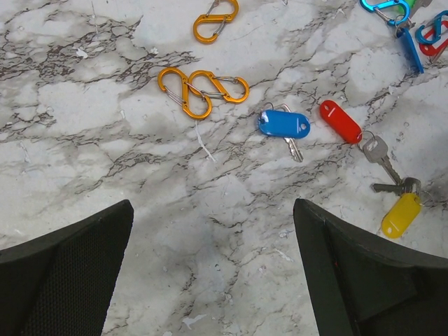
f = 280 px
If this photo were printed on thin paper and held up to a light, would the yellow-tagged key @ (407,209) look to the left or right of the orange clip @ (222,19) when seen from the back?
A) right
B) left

B

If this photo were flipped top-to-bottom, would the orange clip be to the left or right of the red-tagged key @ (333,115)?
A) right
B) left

B

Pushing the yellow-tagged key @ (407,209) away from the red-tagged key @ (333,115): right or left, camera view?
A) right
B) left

A

